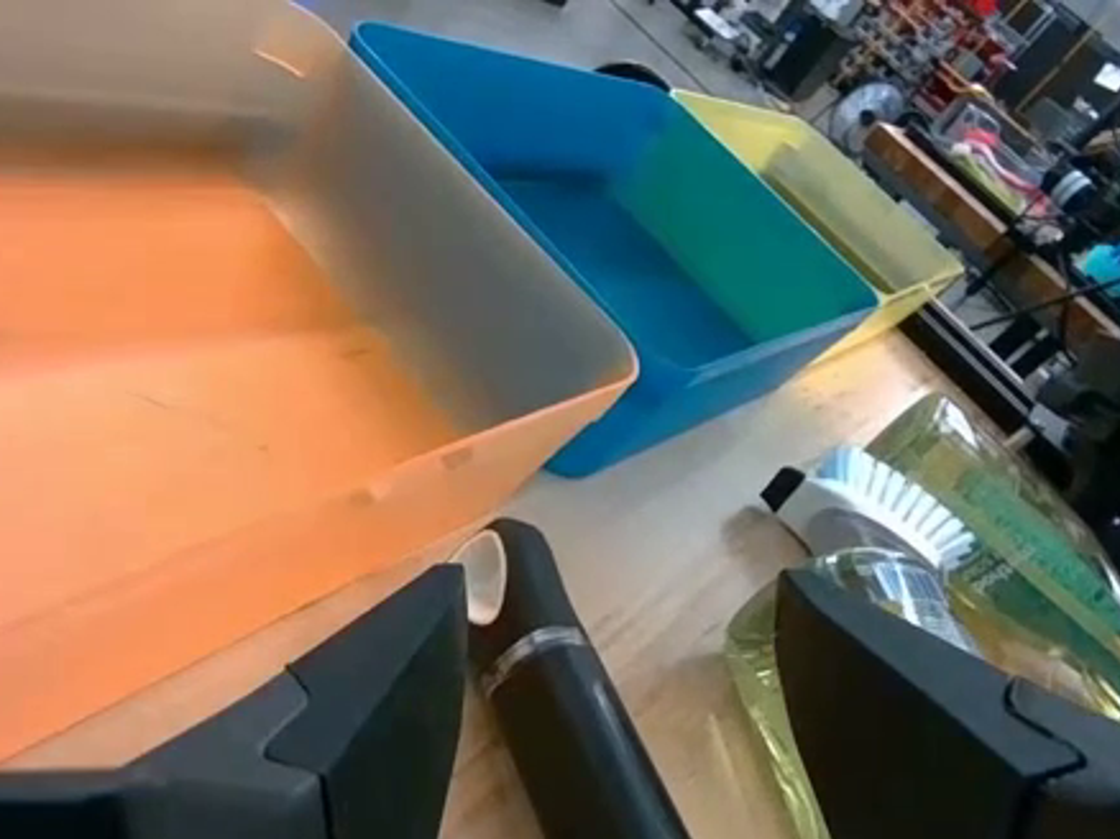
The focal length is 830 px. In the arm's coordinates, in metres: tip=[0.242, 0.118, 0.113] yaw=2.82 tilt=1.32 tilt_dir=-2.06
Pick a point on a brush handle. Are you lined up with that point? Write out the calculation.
Brush handle: pixel (568, 730)
Where the gripper would land if lowered straight down: below the picture
Error right in the picture ≈ 0.042 m
Error up in the picture ≈ 0.047 m
Picture right, in the arm's axes = (cos(yaw), sin(yaw)) = (cos(2.82), sin(2.82)) = (-0.949, 0.316)
Picture up, in the arm's axes = (-sin(yaw), cos(yaw)) = (-0.316, -0.949)
Move = error right · picture right + error up · picture up = 0.042 · (-0.949, 0.316) + 0.047 · (-0.316, -0.949) = (-0.055, -0.031) m
Target = tip + move = (0.242, 0.118) + (-0.055, -0.031) = (0.187, 0.087) m
Length of the move = √((-0.055)² + (-0.031)²) = 0.063 m
Lined up (within 0.02 m)? 0.063 ≥ 0.02, so no
